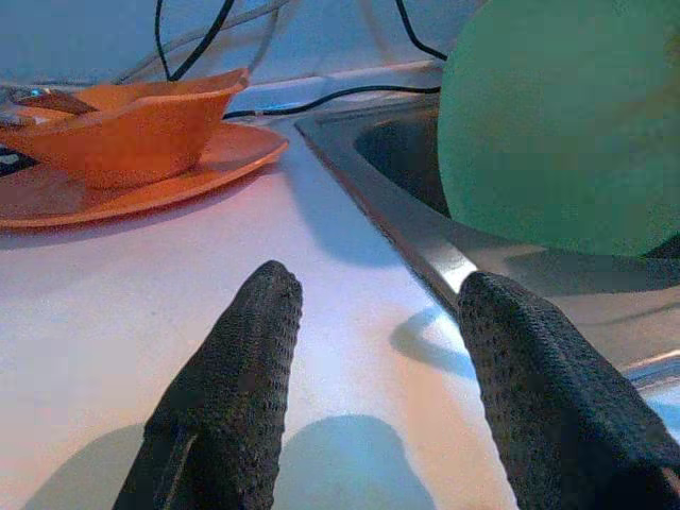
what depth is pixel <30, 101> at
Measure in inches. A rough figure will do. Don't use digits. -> Eight inches.
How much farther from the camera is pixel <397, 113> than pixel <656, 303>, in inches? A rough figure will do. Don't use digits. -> Thirteen inches.
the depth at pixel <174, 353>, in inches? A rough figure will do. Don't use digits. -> Six inches.
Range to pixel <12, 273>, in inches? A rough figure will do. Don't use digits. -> Nine inches.
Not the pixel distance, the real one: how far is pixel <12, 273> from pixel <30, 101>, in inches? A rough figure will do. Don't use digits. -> Three inches.
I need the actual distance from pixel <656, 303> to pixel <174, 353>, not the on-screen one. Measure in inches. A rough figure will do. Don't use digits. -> Six inches.
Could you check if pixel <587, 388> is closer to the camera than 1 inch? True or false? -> False.
